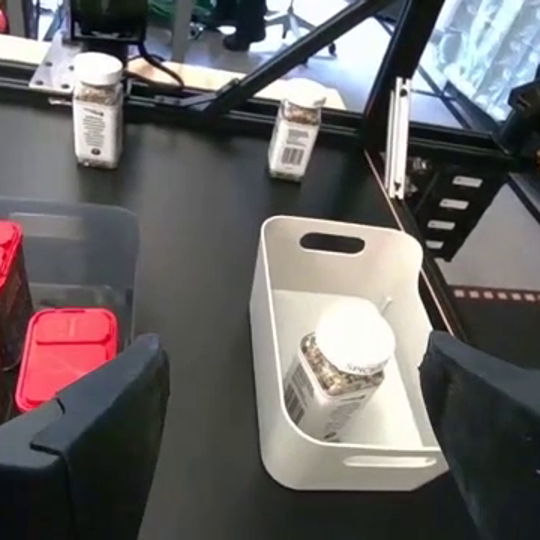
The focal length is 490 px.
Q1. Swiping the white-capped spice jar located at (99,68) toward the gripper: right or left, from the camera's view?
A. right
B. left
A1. A

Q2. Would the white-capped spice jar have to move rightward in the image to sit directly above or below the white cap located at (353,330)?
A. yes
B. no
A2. A

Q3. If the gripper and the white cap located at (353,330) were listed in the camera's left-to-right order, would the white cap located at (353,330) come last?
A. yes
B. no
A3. A

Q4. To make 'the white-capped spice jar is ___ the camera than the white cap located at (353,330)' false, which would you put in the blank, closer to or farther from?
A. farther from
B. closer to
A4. B

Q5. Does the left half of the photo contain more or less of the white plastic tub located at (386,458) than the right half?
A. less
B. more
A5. A

